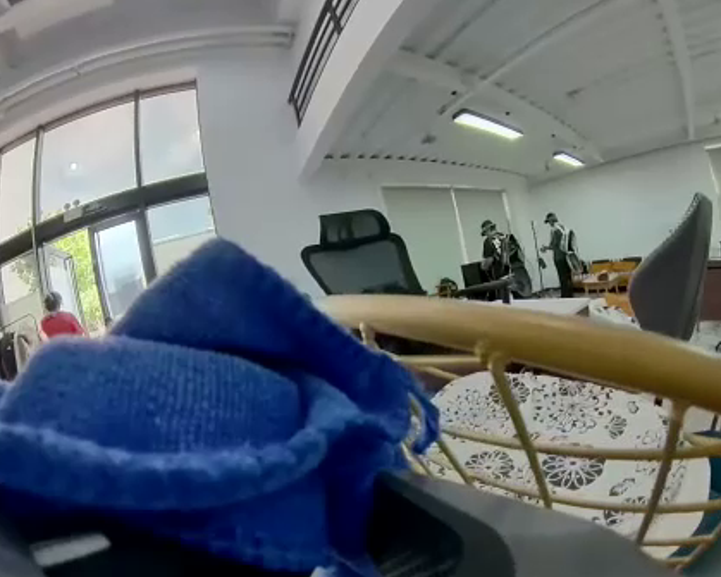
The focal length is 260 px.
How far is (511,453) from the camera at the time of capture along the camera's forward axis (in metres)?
0.29

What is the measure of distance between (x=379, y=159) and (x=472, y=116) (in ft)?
5.74

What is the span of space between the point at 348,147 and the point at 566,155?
134.78 inches

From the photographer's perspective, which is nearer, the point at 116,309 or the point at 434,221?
the point at 116,309

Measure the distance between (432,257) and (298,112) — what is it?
2.97 m

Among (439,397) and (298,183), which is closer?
(439,397)

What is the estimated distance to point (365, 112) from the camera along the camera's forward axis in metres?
2.68

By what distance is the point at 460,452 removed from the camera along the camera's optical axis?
1.084 ft

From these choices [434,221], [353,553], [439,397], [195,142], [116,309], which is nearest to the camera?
[353,553]

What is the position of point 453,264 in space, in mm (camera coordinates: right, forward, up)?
(1648, 4565, 457)

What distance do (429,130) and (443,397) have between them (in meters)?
3.71

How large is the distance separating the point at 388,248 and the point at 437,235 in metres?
3.49

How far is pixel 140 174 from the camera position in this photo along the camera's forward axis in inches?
109.71

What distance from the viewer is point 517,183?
17.319 feet

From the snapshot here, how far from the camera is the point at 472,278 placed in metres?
4.06

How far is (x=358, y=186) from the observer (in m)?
3.75

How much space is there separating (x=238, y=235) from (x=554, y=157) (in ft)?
15.70

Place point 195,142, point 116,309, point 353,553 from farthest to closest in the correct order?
point 195,142, point 116,309, point 353,553

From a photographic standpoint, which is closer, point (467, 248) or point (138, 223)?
point (138, 223)

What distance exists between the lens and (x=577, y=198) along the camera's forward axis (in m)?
4.28

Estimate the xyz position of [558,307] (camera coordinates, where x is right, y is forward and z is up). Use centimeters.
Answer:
(94.3, 108.1, -5.6)

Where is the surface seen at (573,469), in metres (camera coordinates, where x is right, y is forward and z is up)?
(0.277, 0.225, -0.213)

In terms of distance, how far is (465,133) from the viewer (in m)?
3.43
